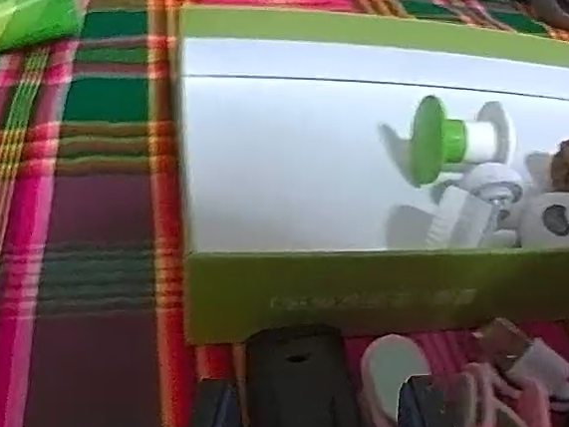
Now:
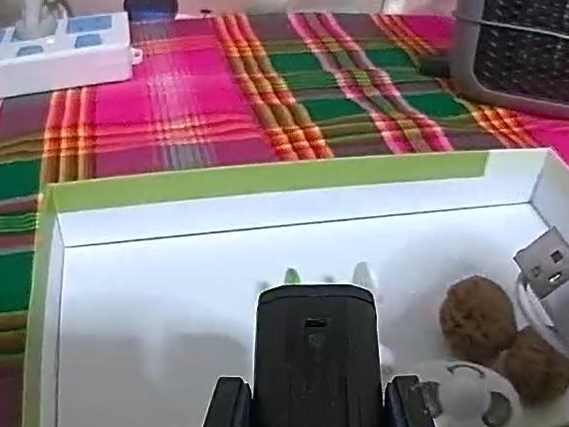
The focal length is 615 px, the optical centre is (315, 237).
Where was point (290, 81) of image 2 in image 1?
out of view
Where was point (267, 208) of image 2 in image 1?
[386, 62]
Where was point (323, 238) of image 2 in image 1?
hidden
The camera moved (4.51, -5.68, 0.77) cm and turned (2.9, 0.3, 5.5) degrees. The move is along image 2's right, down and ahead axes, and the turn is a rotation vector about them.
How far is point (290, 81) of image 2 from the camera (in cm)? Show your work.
In image 1: out of view, so can't triangulate
Depth ≈ 41.1 cm
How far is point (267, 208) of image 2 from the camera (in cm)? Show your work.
In image 1: (386, 62)
Lens distortion: too large to triangulate
Depth ≈ 27.2 cm
